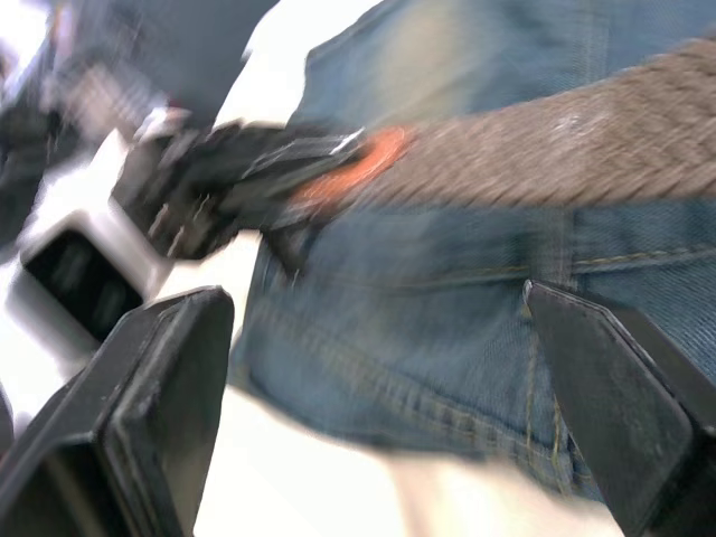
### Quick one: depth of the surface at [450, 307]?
0.21m.

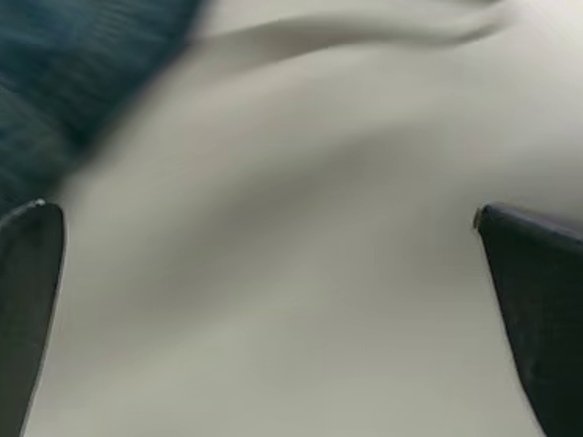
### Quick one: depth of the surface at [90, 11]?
0.23m.

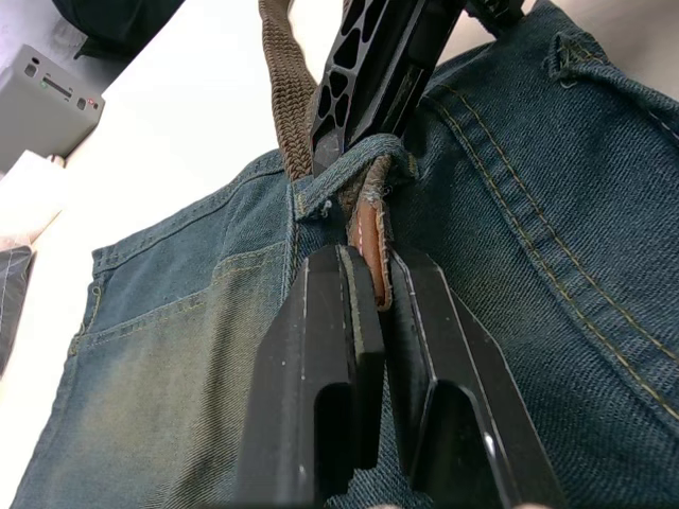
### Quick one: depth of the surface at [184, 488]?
0.16m.

